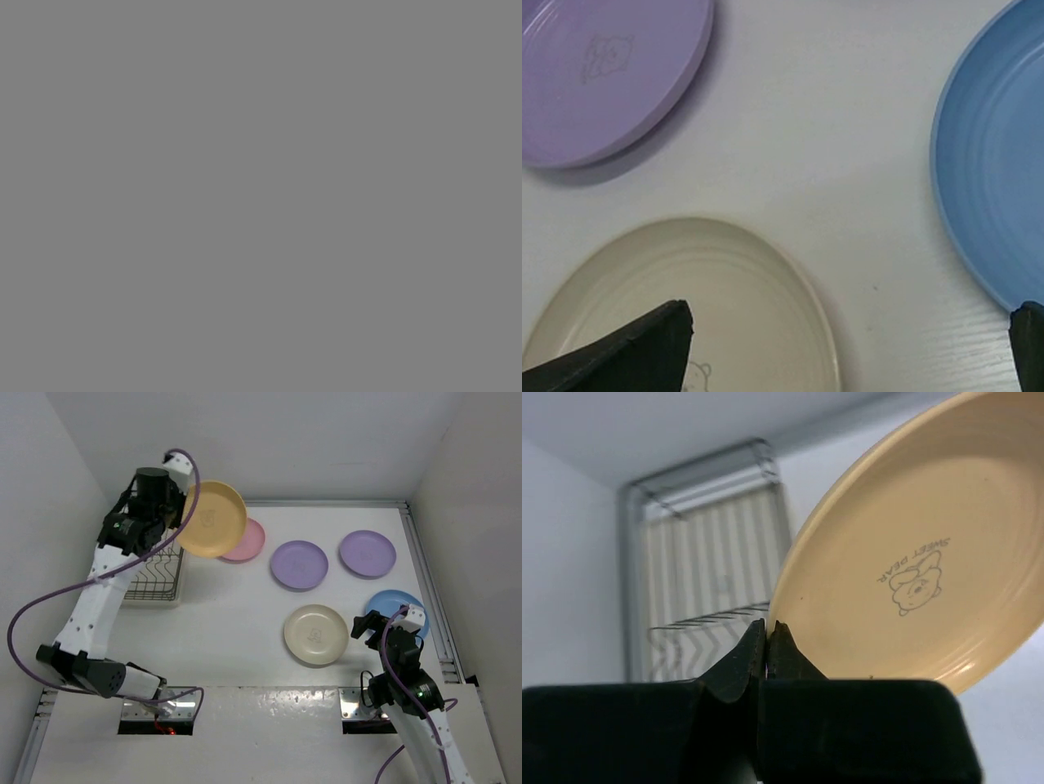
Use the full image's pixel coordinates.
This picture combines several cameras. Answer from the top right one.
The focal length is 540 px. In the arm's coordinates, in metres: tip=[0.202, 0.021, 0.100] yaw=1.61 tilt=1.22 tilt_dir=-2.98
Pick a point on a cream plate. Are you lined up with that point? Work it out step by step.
Cream plate: at (726, 365)
Going straight down, the gripper lands at: (933, 358)
Gap right in the picture ≈ -0.109 m
Gap up in the picture ≈ 0.001 m
Picture right, in the arm's axes = (cos(yaw), sin(yaw)) = (cos(1.61), sin(1.61)) = (-0.039, 0.999)
Picture up, in the arm's axes = (-sin(yaw), cos(yaw)) = (-0.999, -0.039)
Move = gap right * picture right + gap up * picture up = -0.109 * (-0.039, 0.999) + 0.001 * (-0.999, -0.039) = (0.003, -0.109) m
Goal = tip + move = (0.202, 0.021) + (0.003, -0.109) = (0.205, -0.088) m
Length of the move = sqrt(0.003^2 + (-0.109)^2) = 0.109 m
Lined up (within 0.02 m)? 0.109 >= 0.02, so no
